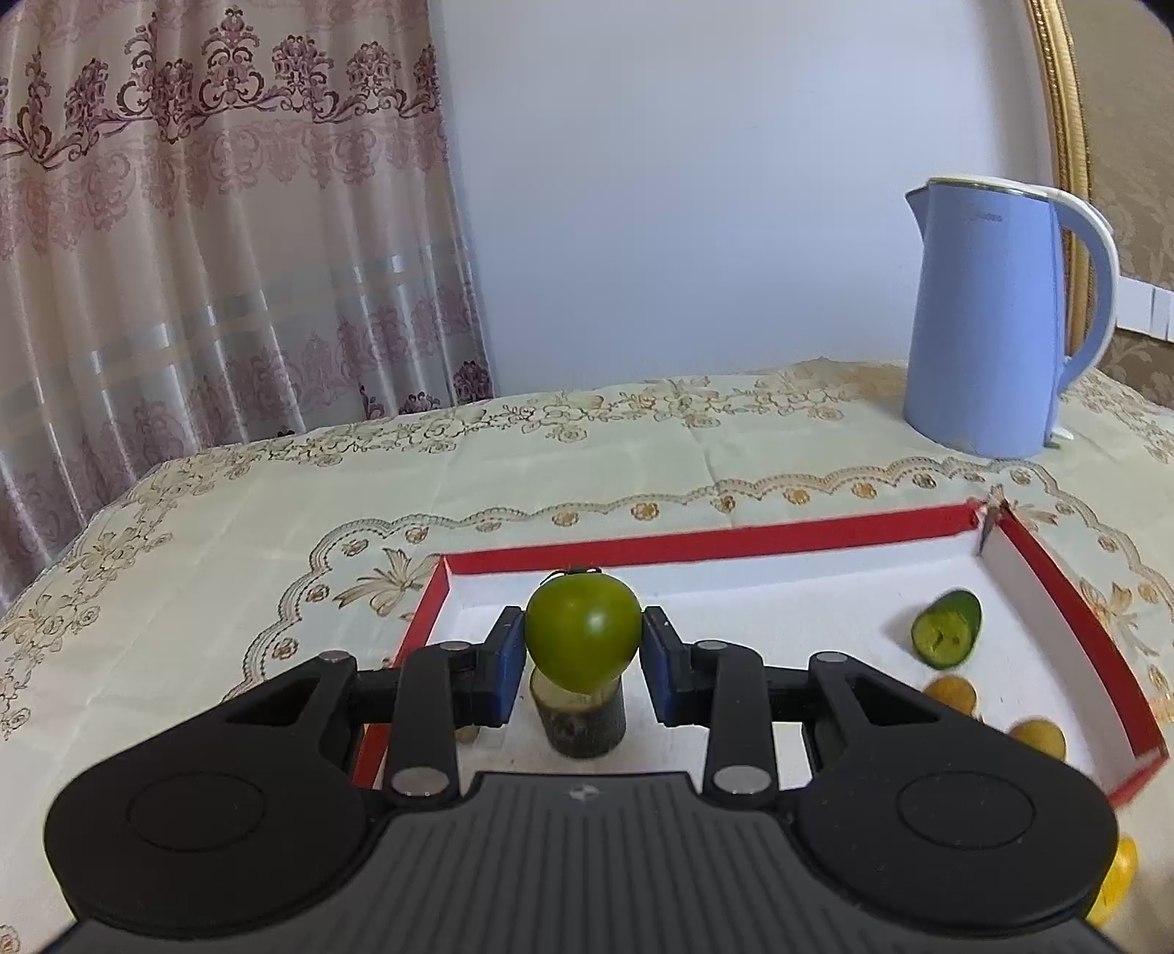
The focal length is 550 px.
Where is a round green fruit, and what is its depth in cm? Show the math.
Position in the image: (580, 617)
Opposite edges: (540, 669), (625, 585)
Apparent span = sqrt((625 - 540)^2 + (669 - 585)^2) = 120 px
Actual span: about 3.1 cm
Depth = focal length * actual span / apparent span = 550 * 3.1 / 120 = 14.2 cm
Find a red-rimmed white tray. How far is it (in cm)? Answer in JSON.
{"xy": [792, 591], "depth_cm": 26.6}
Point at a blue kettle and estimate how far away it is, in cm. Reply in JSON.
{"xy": [992, 372], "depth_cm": 34.3}
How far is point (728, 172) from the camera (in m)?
0.888
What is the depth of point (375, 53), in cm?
82.5
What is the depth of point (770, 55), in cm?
72.4
